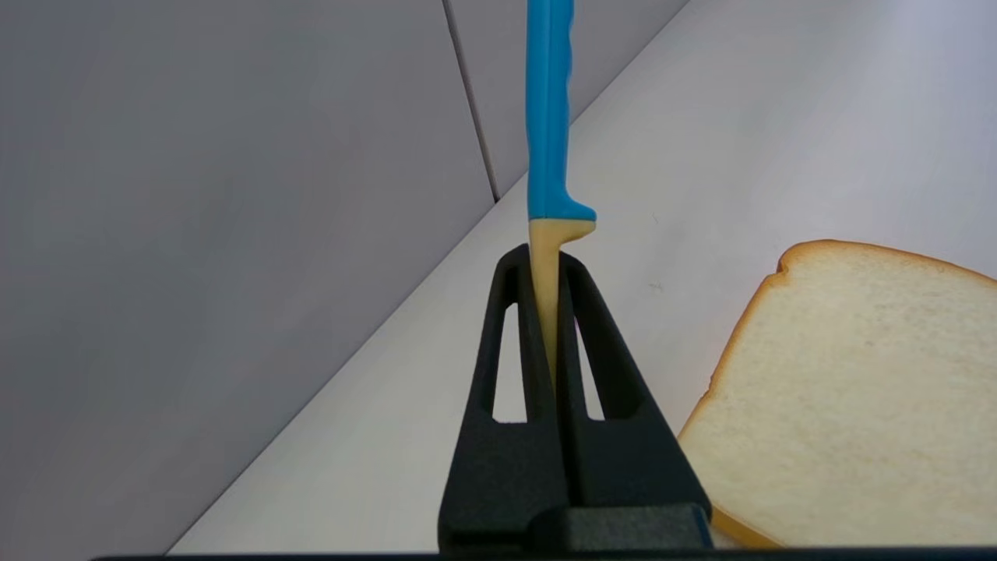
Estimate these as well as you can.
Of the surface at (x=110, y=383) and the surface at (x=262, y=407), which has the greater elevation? the surface at (x=110, y=383)
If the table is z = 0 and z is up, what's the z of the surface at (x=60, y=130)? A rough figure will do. 150 millimeters
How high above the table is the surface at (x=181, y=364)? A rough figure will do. 66 millimeters
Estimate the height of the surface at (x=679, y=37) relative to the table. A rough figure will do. 0 millimeters
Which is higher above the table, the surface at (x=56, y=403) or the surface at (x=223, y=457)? the surface at (x=56, y=403)
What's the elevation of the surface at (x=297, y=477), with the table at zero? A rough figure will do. 0 millimeters
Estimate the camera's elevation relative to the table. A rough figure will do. 207 millimeters
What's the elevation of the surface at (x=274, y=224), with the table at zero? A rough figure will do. 86 millimeters
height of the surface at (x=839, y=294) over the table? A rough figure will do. 31 millimeters
